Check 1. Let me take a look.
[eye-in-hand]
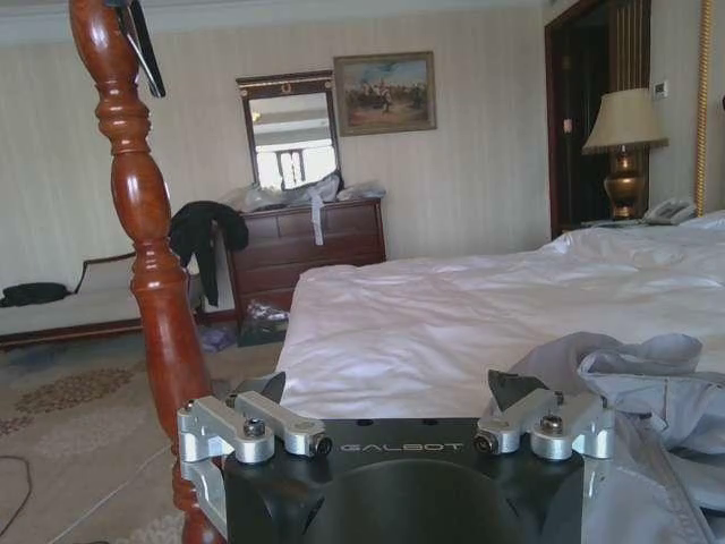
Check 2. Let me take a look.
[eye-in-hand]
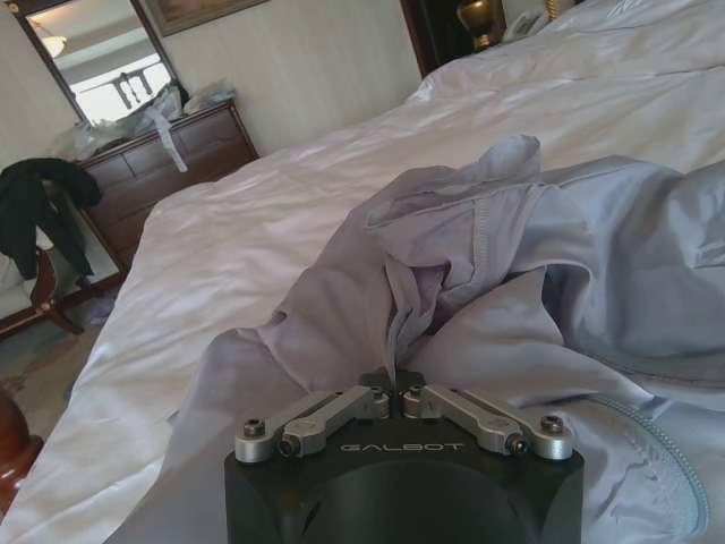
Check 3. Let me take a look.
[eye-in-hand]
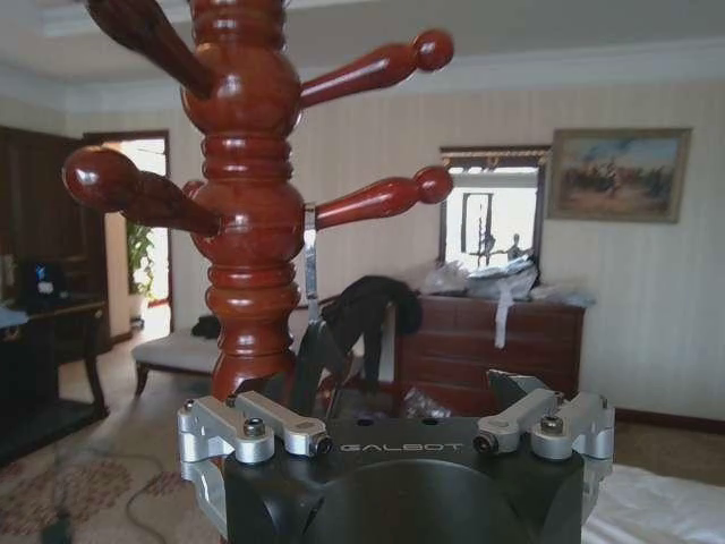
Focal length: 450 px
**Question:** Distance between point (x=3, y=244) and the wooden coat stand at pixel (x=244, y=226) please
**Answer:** They're about 13.9 ft apart.

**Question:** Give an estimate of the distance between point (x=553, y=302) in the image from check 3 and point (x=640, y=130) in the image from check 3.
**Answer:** ~4.3 ft

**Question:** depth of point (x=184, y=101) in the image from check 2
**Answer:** The camera is 9.9 ft from point (x=184, y=101) in the image from check 2.

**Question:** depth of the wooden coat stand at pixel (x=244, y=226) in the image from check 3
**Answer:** Looks like 1.0 ft.

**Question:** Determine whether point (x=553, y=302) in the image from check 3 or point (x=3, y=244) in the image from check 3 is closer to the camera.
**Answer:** Point (x=553, y=302) in the image from check 3.

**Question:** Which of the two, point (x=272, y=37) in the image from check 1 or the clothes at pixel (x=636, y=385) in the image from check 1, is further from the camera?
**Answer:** Point (x=272, y=37) in the image from check 1 sits farther back.

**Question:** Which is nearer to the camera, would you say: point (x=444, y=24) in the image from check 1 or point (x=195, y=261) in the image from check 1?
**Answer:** Closer: point (x=195, y=261) in the image from check 1

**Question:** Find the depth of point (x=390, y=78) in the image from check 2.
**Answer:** Looks like 12.1 ft.

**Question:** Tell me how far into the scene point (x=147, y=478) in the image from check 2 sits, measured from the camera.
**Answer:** Looks like 1.1 ft.

